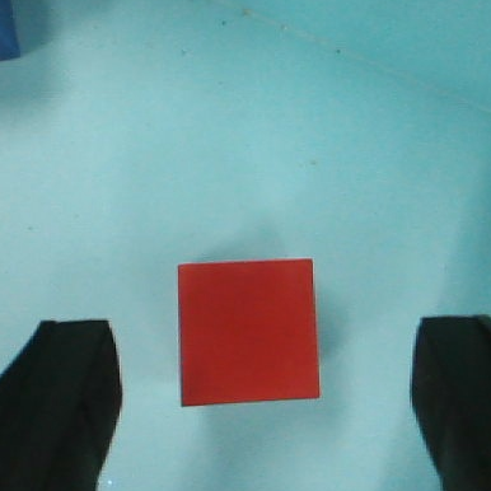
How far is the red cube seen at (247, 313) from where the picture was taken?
~0.163 meters
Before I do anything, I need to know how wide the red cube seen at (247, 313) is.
~0.036 meters
